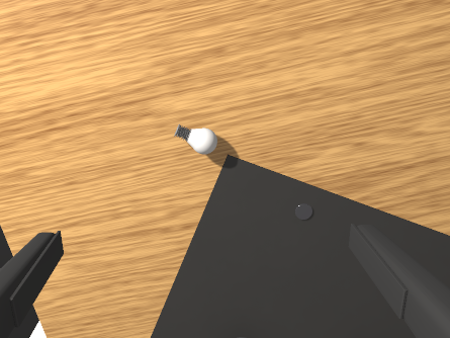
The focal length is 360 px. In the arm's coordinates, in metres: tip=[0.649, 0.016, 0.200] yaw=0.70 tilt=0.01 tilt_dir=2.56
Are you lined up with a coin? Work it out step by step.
Coin: at (303, 212)
Going straight down, the gripper lands at: (201, 101)
Error right in the picture ≈ 0.110 m
Error up in the picture ≈ -0.124 m
Picture right, in the arm's axes = (cos(yaw), sin(yaw)) = (cos(0.70), sin(0.70)) = (0.765, 0.644)
Picture up, in the arm's axes = (-sin(yaw), cos(yaw)) = (-0.644, 0.765)
Move = error right × picture right + error up × picture up = 0.110 × (0.765, 0.644) + (-0.124) × (-0.644, 0.765) = (0.164, -0.024) m
New position = tip + move = (0.649, 0.016) + (0.164, -0.024) = (0.813, -0.008) m
Distance to move = √(0.164² + (-0.024)²) = 0.166 m
Lined up (within 0.02 m)? 0.166 ≥ 0.02, so no
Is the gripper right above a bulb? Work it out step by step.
Bulb: at (198, 139)
Going straight down, the gripper lands at: (201, 101)
Error right in the picture ≈ -0.003 m
Error up in the picture ≈ -0.033 m
Picture right, in the arm's axes = (cos(yaw), sin(yaw)) = (cos(0.70), sin(0.70)) = (0.765, 0.644)
Picture up, in the arm's axes = (-sin(yaw), cos(yaw)) = (-0.644, 0.765)
Move = error right × picture right + error up × picture up = -0.003 × (0.765, 0.644) + (-0.033) × (-0.644, 0.765) = (0.019, -0.027) m
New position = tip + move = (0.649, 0.016) + (0.019, -0.027) = (0.668, -0.011) m
Distance to move = √(0.019² + (-0.027)²) = 0.033 m
Lined up (within 0.02 m)? 0.033 ≥ 0.02, so no
